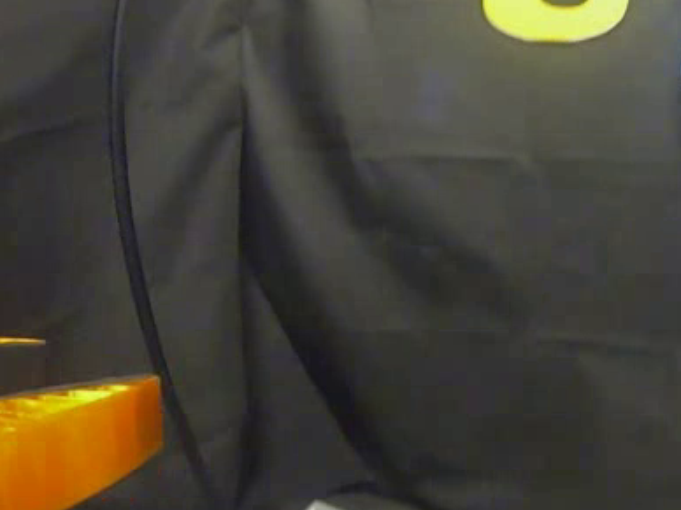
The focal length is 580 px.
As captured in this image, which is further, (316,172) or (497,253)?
(316,172)

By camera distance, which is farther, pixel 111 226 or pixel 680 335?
pixel 111 226

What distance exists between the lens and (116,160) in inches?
21.96

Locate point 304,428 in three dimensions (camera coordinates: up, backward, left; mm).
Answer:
(-428, -1216, 96)

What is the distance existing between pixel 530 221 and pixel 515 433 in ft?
1.554

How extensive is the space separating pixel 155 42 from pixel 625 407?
1244 mm

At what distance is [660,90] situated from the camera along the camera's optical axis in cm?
83.9

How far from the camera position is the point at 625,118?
0.871 metres

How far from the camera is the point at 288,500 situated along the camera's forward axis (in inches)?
46.12

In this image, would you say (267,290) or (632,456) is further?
(267,290)

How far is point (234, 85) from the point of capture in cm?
115.9

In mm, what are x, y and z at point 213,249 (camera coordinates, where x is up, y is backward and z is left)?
(20, -1135, 261)

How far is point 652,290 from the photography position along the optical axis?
868mm

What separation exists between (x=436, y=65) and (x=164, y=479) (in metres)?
1.018

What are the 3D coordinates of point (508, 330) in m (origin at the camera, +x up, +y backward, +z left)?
(-0.156, -0.990, -0.306)

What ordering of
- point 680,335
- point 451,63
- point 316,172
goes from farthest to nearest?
point 316,172 → point 451,63 → point 680,335

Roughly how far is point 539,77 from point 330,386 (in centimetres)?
83.4

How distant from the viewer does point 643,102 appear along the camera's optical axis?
85.5 cm

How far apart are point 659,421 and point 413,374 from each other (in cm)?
49.7

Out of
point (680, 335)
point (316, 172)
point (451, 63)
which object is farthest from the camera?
point (316, 172)

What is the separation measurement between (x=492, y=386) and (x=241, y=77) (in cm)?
90.2

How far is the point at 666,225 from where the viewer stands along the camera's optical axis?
851 mm

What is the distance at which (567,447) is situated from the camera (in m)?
0.964
